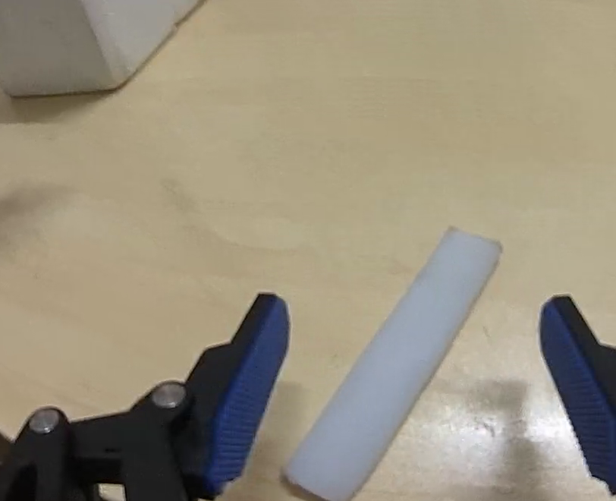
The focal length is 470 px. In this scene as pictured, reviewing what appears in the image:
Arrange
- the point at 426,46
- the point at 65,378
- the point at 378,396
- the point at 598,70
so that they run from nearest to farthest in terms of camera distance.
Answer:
the point at 378,396
the point at 65,378
the point at 598,70
the point at 426,46

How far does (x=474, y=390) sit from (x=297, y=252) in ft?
0.288

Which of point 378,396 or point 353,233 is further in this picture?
point 353,233

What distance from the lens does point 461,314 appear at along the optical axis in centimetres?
15.4

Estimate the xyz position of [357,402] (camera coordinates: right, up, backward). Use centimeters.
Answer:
(1.4, -4.7, -13.9)

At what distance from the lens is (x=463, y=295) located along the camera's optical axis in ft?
0.513

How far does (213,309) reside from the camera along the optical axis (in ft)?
0.595

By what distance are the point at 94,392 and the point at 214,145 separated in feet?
0.459

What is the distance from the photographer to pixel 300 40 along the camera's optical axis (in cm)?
29.4

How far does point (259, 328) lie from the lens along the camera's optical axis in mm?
102

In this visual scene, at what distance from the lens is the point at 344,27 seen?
0.964ft

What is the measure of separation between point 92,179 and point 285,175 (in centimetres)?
12.1

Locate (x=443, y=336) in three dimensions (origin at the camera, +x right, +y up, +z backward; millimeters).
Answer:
(44, -30, -150)

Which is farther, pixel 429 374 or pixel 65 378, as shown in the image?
pixel 65 378

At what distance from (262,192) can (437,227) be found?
82 millimetres

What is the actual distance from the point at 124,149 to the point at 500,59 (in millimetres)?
232

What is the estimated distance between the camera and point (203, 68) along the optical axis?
0.972 feet

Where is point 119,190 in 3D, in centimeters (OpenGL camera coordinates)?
(-10.4, 2.8, -23.7)

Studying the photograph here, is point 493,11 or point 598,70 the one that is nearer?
point 598,70

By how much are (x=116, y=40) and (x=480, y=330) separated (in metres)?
0.290

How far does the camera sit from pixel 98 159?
25.9 cm

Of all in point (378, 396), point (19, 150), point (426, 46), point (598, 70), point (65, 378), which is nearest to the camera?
point (378, 396)

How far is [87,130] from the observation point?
283 mm
